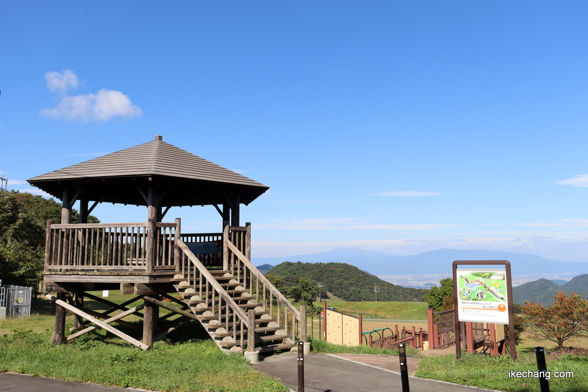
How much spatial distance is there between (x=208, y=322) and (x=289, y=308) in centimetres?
209

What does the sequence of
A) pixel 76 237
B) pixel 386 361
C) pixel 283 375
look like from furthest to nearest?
1. pixel 76 237
2. pixel 386 361
3. pixel 283 375

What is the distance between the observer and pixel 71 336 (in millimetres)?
12859

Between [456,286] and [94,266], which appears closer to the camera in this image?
[456,286]

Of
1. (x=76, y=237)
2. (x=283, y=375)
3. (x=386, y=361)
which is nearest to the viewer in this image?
(x=283, y=375)

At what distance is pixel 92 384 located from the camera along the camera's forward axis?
8.03 metres

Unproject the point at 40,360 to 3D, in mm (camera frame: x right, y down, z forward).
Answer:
(-5682, 3691, 9711)

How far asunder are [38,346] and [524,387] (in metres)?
11.8

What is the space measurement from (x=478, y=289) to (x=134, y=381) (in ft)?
23.7

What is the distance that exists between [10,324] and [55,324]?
23.0 feet

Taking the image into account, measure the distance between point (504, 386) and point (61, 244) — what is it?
11.7m

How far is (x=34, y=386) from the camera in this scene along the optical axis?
7934mm

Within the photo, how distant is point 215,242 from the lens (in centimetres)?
1385

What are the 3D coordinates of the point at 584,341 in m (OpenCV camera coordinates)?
(24.39, 12.19, 36.28)

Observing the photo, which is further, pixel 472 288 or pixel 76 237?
pixel 76 237

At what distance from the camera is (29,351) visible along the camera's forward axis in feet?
35.6

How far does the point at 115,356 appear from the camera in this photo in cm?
959

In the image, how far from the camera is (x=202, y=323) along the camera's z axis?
10672 mm

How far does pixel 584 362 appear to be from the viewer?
8422mm

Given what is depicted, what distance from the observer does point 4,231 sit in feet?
109

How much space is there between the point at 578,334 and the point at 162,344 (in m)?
27.5

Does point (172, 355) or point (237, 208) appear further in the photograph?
point (237, 208)

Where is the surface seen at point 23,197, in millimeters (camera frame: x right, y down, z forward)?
(-38912, 176, 62281)
